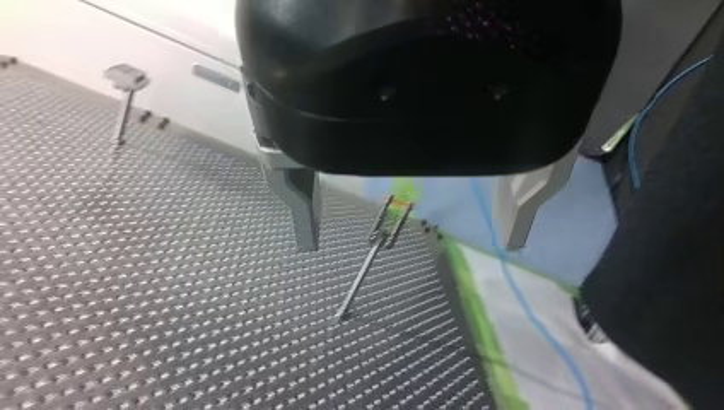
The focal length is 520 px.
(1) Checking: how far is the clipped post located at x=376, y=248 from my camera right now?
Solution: Approximately 0.582 metres.
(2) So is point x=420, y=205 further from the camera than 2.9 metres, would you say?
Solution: no
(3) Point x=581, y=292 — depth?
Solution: Looks like 1.087 metres.
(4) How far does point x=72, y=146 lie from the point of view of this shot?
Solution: Roughly 0.685 metres from the viewpoint.
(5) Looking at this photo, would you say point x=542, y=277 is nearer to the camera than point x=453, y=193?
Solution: yes
